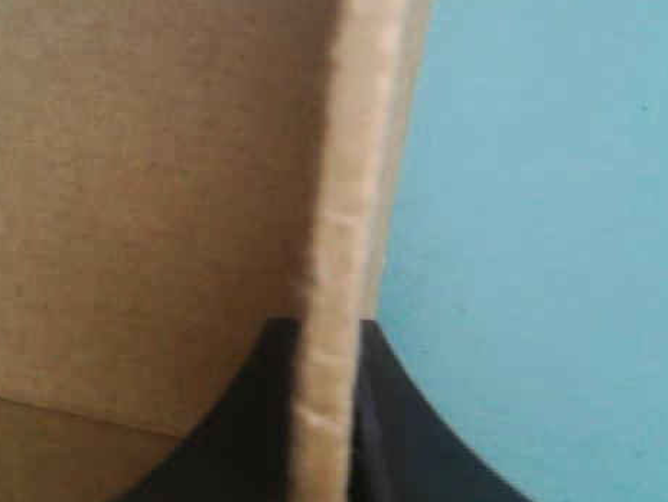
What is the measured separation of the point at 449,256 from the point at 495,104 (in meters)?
0.070

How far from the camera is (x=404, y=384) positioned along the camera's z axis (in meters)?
0.098

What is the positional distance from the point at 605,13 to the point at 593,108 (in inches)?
1.69

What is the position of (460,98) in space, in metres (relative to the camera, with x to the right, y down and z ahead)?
(0.056, -0.067, 0.310)

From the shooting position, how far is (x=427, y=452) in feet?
0.272

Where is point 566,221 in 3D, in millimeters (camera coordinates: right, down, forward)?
(100, -13, 311)

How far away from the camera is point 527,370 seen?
31.1 cm

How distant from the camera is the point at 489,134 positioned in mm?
311

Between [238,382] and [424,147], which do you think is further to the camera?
[424,147]

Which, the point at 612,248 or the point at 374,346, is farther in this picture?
the point at 612,248

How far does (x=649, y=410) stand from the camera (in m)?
0.313

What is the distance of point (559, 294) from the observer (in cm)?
31.1

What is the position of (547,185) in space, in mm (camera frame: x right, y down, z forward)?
(92, -29, 311)

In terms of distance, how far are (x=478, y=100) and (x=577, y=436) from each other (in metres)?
0.148

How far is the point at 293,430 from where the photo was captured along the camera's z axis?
3.43 inches

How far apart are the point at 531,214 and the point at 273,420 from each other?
0.244 metres

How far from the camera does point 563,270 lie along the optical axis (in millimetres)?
311

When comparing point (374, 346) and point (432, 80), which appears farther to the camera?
point (432, 80)

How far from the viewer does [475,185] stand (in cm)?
31.0

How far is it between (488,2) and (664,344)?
0.165m
